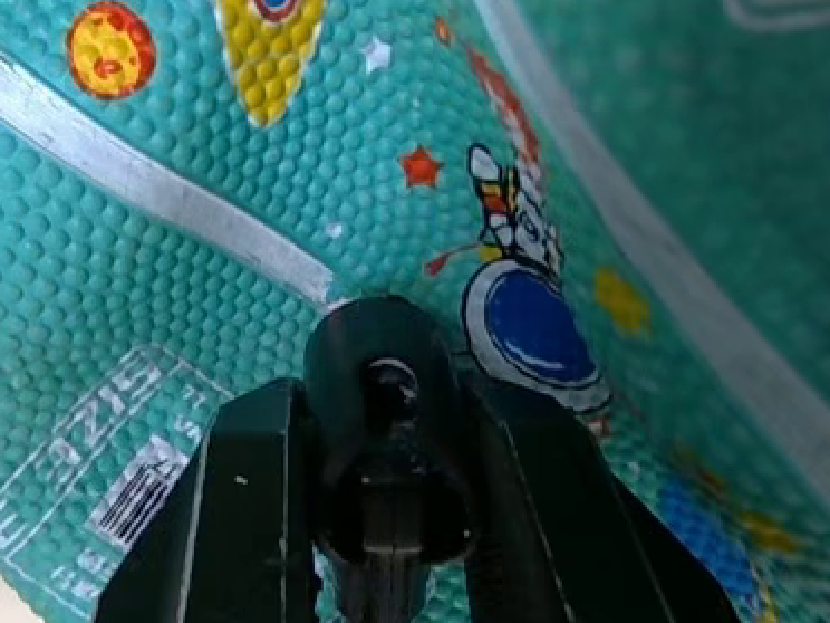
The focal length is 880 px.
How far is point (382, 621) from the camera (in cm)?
8.6
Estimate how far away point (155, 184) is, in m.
0.10
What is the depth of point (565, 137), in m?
0.06
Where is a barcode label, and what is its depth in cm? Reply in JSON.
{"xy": [126, 510], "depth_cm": 10.7}
